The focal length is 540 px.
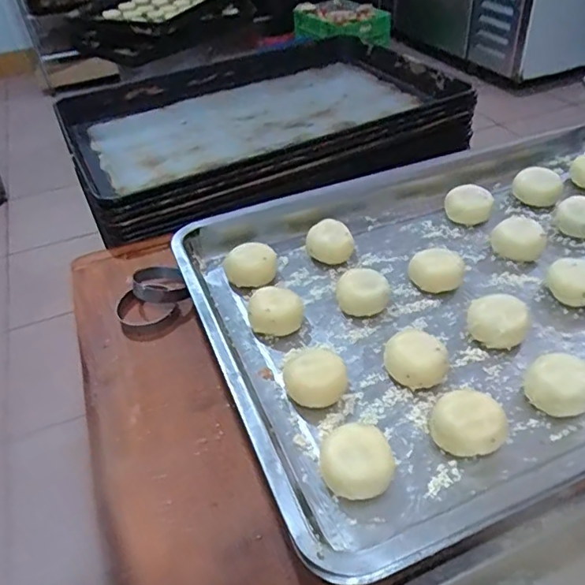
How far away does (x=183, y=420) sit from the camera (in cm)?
48.7

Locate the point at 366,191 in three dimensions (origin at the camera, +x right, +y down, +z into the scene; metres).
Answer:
(0.091, -0.123, 0.665)

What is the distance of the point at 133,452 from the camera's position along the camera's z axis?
1.532 feet

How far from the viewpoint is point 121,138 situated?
2.975ft

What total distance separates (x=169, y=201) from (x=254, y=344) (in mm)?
293

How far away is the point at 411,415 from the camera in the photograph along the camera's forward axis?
435 mm

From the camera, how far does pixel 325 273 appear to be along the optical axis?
58.0 centimetres

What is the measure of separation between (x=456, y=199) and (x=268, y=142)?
1.219 ft

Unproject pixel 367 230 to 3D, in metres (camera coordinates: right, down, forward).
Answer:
(0.087, -0.072, 0.629)

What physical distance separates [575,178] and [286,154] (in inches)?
14.80

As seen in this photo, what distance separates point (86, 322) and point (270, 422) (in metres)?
0.265

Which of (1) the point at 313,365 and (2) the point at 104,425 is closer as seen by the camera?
(1) the point at 313,365

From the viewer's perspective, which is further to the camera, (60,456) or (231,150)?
(60,456)

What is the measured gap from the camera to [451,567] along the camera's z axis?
1.117 ft

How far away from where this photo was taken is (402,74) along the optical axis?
970 mm

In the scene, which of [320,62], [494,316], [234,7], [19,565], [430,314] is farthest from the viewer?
[234,7]

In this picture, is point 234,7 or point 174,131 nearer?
point 174,131

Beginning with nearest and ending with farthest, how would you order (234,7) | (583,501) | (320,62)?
(583,501)
(320,62)
(234,7)

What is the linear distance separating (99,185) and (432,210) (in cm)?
49.1

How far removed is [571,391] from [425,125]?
546mm

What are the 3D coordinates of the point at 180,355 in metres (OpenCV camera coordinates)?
(-0.112, 0.063, 0.544)

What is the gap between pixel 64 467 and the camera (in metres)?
1.236

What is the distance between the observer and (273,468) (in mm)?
361
